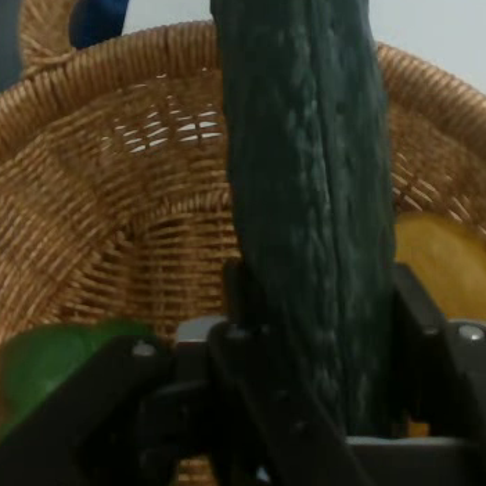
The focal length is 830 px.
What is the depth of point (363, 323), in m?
0.146
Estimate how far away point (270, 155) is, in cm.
14.8
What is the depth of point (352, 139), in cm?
14.9
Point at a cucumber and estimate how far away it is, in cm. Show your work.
Pixel: (306, 101)
Edge pixels: (228, 137), (385, 120)
Apparent size = √((385 − 228)² + (137 − 120)²) = 158 px
Real size ≈ 2.9 cm
Depth = focal length × real size / apparent size = 830 × 2.9 / 158 = 15.2 cm
